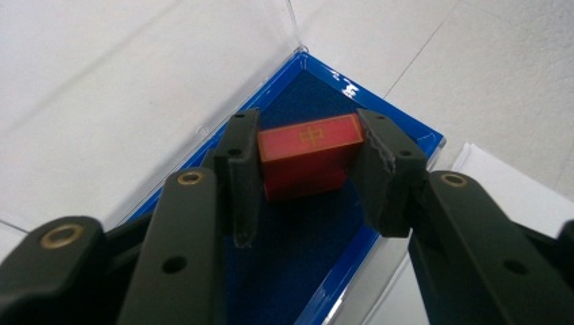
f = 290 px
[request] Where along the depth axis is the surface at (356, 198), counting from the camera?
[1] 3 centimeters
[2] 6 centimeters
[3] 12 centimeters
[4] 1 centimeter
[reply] [3]
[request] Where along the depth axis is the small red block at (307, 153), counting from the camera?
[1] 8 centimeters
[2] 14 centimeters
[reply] [1]
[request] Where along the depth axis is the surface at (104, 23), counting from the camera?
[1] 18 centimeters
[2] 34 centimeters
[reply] [1]
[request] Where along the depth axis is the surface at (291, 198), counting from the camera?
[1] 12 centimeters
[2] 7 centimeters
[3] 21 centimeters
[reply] [1]
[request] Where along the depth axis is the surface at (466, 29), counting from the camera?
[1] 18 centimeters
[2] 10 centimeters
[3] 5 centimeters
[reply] [1]
